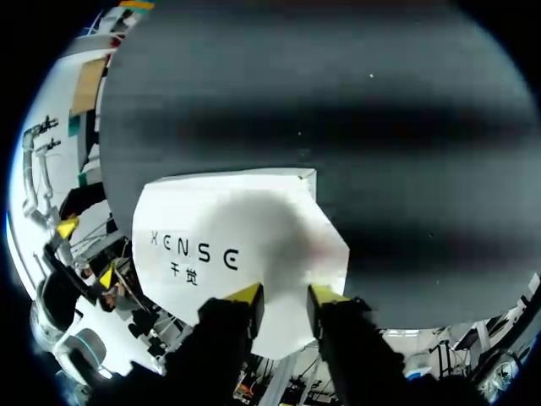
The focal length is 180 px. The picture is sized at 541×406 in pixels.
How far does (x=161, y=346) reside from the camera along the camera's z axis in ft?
7.521

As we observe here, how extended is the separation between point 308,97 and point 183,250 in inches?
6.93

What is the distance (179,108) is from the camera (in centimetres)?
16.2

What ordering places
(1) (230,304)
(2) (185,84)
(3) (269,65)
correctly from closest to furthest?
(1) (230,304), (3) (269,65), (2) (185,84)

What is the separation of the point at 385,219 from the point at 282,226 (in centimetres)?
8.9

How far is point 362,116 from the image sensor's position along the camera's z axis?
0.362 feet

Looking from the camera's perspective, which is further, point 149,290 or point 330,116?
point 149,290

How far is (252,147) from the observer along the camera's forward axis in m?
0.152

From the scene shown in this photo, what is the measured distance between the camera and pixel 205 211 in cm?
13.9

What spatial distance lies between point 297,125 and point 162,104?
0.202 metres

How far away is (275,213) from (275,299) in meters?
0.067

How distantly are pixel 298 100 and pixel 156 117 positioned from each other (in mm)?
211

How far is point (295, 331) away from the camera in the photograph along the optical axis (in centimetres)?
12.6

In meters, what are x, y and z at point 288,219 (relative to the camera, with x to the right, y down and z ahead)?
(0.004, 0.002, 0.118)

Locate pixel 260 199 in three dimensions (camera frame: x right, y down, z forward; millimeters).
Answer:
(-15, -12, 124)

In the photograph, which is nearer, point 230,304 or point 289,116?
point 230,304

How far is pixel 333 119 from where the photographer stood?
11.9cm

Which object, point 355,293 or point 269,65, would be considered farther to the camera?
point 355,293

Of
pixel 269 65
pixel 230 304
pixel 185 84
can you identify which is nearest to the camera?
pixel 230 304

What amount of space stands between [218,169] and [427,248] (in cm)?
22.6

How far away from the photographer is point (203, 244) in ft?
0.466

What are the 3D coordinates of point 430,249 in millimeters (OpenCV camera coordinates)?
(143, 32, 125)

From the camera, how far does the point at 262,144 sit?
0.484 ft
